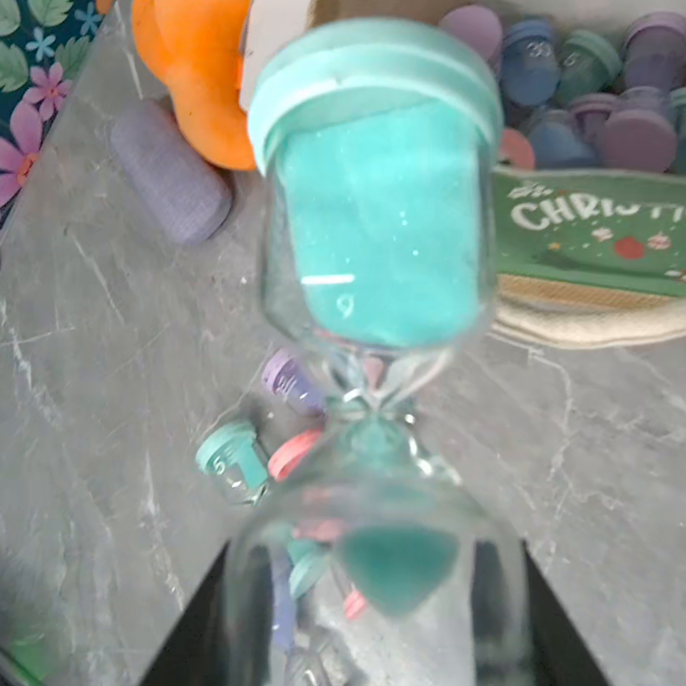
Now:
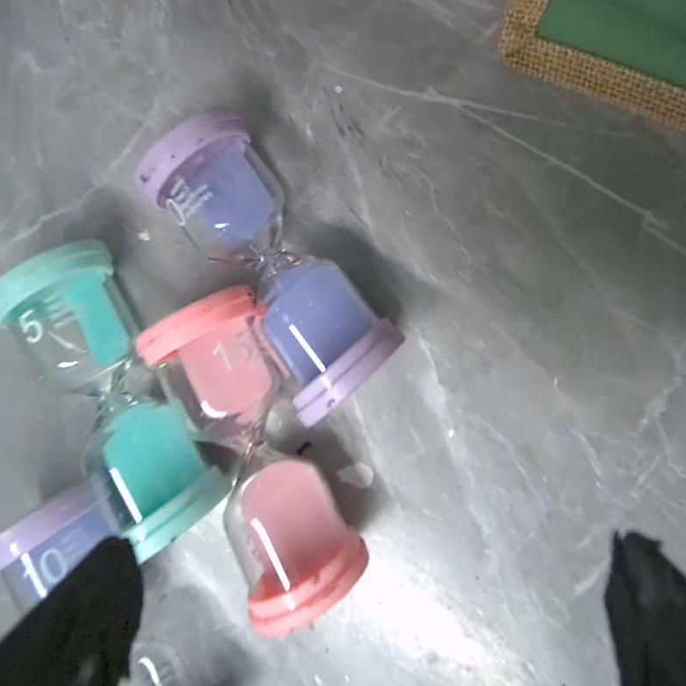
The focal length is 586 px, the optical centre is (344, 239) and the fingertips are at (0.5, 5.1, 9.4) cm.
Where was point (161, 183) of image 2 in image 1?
[273, 380]
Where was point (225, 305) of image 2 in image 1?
[310, 438]
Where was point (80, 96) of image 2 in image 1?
[234, 347]
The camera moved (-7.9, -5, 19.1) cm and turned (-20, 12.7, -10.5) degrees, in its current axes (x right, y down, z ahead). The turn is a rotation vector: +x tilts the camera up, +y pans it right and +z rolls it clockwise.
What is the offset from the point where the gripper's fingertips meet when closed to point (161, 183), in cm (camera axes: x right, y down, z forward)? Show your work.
Match in image 1: (273, 380)
Lens distortion: small, but non-square pixels can throw off triangulation
Estimated depth ≈ 19.3 cm
Right of the camera ≈ -6.1 cm
Down from the camera ≈ -1.7 cm
Offset = (right, down, depth) - fingertips = (-6.1, -1.7, 19.3) - (0.5, 5.1, 9.4) = (-6.6, -6.8, 9.9) cm
Between the fingers? no
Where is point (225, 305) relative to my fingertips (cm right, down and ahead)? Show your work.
Match in image 1: (310, 438)
Lens distortion: small, but non-square pixels can throw off triangulation
Estimated depth ≈ 20.1 cm
Right of the camera ≈ -4.1 cm
Down from the camera ≈ 2.1 cm
Offset = (right, down, depth) - fingertips = (-4.1, 2.1, 20.1) - (0.5, 5.1, 9.4) = (-4.6, -3.0, 10.7) cm
Between the fingers? no
